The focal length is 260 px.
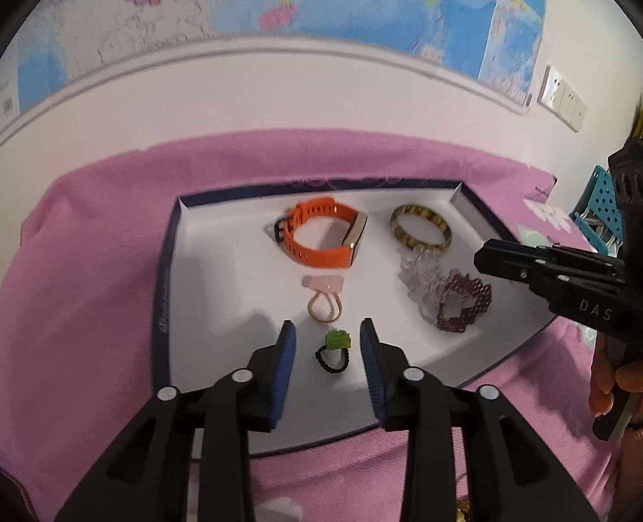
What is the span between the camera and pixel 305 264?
0.602 ft

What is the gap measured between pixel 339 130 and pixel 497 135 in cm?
29.0

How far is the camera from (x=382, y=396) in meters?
0.070

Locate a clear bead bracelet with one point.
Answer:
(420, 276)

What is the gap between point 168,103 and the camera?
200mm

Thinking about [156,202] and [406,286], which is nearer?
[406,286]

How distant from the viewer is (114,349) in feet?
0.396

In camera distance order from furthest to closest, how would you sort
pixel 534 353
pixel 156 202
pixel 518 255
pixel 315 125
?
pixel 315 125 > pixel 156 202 > pixel 534 353 > pixel 518 255

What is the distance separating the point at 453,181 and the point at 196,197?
26.5cm

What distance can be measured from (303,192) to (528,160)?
0.506 m

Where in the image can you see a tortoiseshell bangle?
(420,230)

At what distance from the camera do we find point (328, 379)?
133 millimetres

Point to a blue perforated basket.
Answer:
[596,201]

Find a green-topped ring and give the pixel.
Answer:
[333, 350]

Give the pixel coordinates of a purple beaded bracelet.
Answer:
(462, 303)

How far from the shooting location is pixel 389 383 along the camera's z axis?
0.243 ft

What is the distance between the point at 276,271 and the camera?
179 millimetres

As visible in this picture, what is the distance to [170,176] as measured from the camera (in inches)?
9.39

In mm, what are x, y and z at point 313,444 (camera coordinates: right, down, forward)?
(-4, 76, 86)

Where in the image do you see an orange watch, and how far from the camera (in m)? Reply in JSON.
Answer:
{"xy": [320, 238], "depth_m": 0.204}

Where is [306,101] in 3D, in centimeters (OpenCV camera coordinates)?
(-1.7, -17.8, 24.6)

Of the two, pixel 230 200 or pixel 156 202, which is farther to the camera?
pixel 156 202

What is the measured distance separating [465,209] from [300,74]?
238mm
